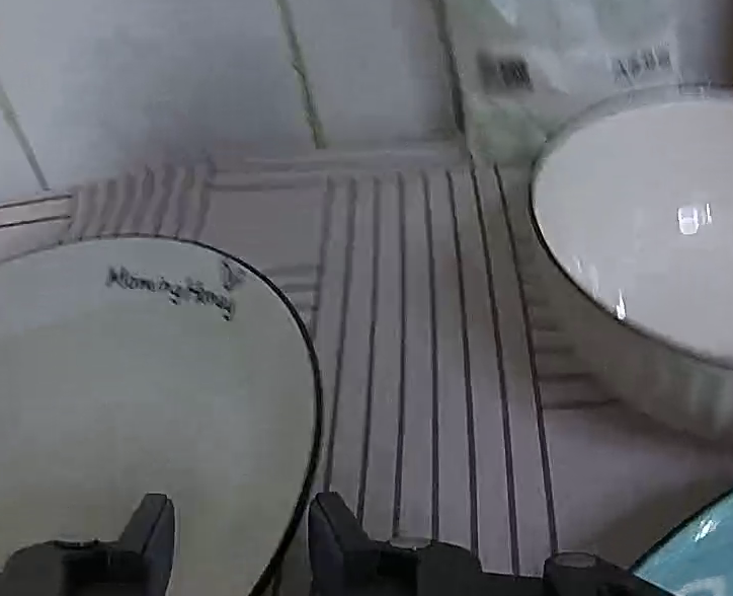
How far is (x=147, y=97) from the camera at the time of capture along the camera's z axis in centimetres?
35.1

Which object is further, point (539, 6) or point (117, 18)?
point (117, 18)

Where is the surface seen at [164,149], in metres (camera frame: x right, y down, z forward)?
(-0.101, -0.077, 0.370)

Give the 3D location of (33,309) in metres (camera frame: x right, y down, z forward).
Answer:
(-0.109, 0.003, 0.231)

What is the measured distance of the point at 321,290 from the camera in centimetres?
27.8

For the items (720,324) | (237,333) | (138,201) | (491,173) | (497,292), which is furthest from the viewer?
(138,201)

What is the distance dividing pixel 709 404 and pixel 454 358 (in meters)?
0.10

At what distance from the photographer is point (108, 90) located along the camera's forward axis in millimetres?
348

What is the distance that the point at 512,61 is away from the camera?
0.28 metres

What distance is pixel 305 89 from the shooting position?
1.152 ft

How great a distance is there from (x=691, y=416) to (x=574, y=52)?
16.0cm

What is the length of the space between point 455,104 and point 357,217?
0.09 m

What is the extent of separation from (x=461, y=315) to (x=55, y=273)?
0.451 ft

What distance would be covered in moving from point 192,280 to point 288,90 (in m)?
0.17

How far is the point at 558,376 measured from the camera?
0.23 m

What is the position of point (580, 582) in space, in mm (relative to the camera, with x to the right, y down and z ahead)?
(27, 34, 86)

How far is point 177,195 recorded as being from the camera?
1.139 feet

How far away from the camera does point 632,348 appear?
0.17 metres

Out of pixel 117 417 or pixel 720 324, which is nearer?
pixel 117 417

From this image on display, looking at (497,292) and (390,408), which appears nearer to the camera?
(390,408)

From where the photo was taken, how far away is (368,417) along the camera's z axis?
22.8cm

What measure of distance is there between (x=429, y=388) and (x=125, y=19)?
22.6 centimetres

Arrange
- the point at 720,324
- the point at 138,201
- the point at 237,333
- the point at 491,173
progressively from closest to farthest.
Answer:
the point at 237,333 < the point at 720,324 < the point at 491,173 < the point at 138,201
